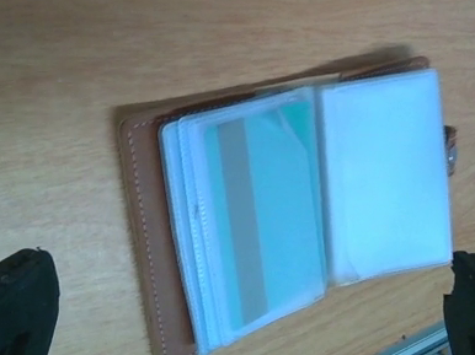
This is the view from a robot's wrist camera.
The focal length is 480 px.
With the gripper as reference, the wallet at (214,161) sits to the left.
Counting only the direction the gripper points, the wallet is ahead of the jaw tips by 8.0 cm.
